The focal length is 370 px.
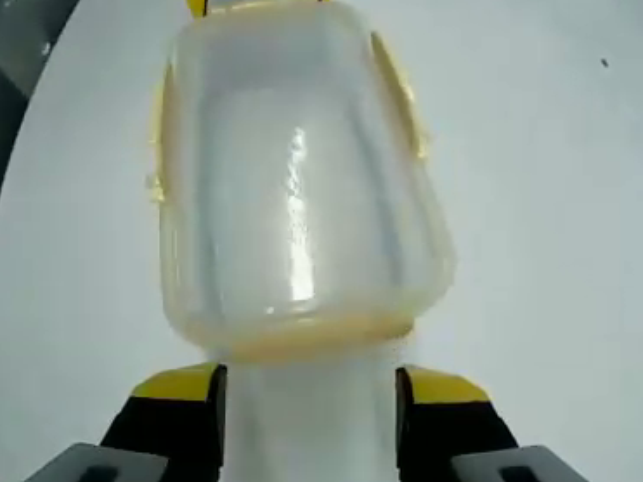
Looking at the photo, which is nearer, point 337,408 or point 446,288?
point 337,408

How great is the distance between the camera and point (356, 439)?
6.75 inches

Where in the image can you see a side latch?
[401, 99]

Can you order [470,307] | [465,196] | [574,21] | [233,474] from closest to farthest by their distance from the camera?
[233,474] → [470,307] → [465,196] → [574,21]

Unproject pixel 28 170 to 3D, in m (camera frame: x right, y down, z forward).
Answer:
(-0.231, -0.050, 0.219)

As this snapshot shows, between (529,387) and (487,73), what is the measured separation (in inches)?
9.22

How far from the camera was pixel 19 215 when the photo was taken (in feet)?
0.68

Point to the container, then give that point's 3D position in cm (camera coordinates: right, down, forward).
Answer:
[297, 195], at (-1.4, -2.7, 21.2)

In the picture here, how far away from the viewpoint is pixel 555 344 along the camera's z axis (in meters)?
0.19

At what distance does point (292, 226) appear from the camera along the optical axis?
8.10 inches

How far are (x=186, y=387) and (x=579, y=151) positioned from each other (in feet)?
0.99

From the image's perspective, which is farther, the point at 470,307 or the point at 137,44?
the point at 137,44

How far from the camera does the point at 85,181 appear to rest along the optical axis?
21.6 cm

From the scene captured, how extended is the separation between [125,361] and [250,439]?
8.2cm

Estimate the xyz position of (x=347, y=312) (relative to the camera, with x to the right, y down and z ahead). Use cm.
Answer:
(1.4, 3.8, 19.0)

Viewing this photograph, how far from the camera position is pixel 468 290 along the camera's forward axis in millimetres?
199

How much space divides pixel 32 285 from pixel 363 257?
8.59 inches

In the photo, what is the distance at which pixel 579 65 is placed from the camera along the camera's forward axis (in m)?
0.27

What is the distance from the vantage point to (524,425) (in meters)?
0.17
